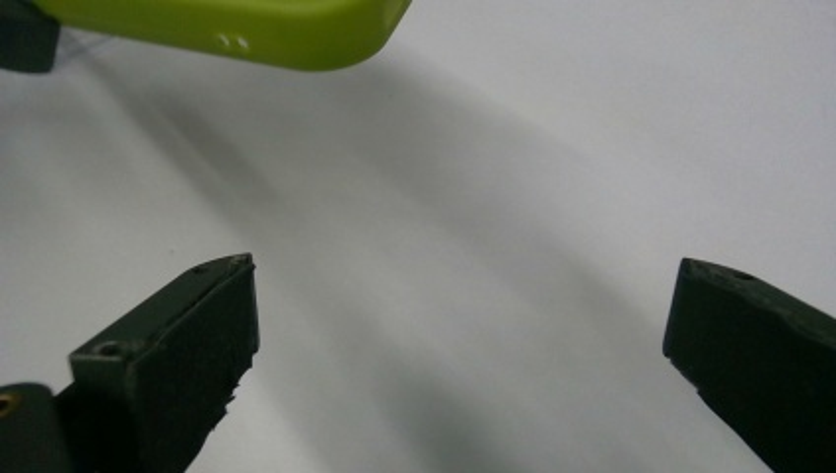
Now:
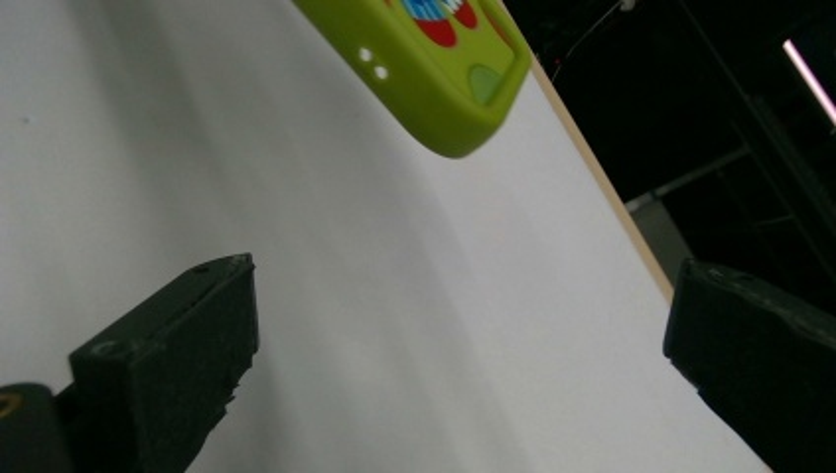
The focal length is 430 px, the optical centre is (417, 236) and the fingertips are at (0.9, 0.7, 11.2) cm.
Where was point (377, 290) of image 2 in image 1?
[474, 232]
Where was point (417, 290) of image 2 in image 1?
[518, 212]
